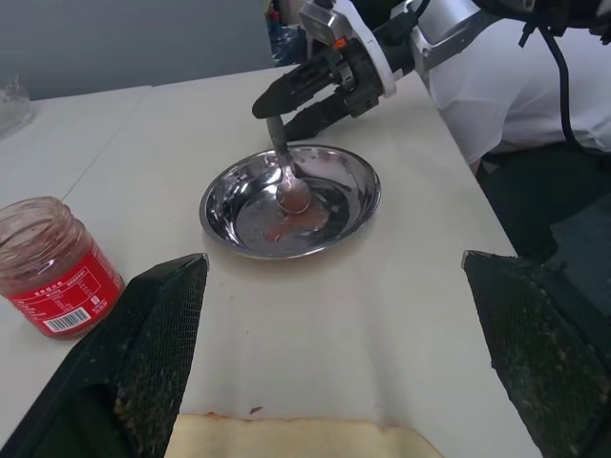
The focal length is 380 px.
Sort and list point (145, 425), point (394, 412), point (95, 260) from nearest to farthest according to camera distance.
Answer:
point (145, 425)
point (394, 412)
point (95, 260)

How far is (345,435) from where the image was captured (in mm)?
169

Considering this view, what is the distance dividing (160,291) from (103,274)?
0.198 m

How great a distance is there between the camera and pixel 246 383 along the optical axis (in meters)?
0.209

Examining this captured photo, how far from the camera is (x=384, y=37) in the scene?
31.3cm

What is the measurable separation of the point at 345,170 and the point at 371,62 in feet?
0.301

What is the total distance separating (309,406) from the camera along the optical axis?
194mm

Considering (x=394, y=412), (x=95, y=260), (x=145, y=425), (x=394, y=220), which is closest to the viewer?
(x=145, y=425)

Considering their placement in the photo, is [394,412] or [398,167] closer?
[394,412]

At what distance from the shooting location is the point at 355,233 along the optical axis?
27.0 cm

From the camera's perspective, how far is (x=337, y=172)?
1.039ft

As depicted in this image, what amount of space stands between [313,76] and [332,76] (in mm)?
16

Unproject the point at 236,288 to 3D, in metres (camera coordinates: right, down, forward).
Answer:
(-0.047, 0.039, 0.262)

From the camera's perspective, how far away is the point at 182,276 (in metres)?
0.085

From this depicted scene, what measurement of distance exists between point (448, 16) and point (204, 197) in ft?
0.796

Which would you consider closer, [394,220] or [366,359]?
[366,359]

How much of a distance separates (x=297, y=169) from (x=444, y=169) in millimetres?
127

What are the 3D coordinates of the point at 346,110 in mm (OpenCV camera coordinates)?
(40, -116, 358)

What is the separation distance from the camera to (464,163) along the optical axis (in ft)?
1.071

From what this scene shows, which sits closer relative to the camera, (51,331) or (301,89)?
(51,331)

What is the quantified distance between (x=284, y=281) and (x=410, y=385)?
0.105 m

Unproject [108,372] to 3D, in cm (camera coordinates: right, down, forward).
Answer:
(-3.0, 2.1, 5.7)

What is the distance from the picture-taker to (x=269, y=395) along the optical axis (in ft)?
0.661
